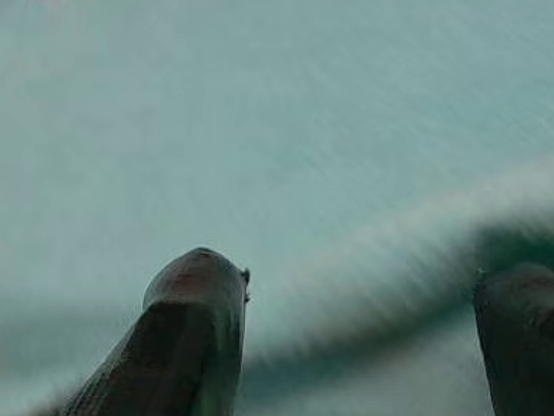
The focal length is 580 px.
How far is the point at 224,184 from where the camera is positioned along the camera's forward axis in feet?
0.579

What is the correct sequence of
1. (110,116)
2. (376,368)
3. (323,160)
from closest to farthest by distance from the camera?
(376,368) < (323,160) < (110,116)

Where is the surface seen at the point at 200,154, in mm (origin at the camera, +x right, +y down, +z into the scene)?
(-24, -17, 190)

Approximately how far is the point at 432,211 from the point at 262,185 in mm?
60

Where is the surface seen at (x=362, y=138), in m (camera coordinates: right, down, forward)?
(0.024, -0.019, 0.160)

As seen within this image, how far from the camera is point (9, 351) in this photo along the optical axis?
186 millimetres

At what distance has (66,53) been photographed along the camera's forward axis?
0.907 feet

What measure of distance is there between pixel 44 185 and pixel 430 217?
0.155 m

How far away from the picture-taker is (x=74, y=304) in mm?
177

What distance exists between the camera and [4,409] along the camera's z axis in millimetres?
185

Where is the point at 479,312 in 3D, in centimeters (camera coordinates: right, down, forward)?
(3.4, 1.8, 9.5)

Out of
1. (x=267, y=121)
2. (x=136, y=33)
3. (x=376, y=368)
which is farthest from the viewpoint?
(x=136, y=33)

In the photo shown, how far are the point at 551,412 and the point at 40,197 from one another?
19.5 cm

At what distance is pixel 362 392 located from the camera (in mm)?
119

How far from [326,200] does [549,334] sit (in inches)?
3.36

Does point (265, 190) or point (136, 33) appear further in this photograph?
point (136, 33)

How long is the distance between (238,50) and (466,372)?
0.150 metres

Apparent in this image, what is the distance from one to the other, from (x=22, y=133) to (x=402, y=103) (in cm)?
16.6

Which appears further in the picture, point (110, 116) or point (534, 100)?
point (110, 116)

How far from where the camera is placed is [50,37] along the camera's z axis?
11.51 inches

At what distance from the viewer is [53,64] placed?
275 millimetres

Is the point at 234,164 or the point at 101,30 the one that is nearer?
the point at 234,164

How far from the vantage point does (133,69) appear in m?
0.242
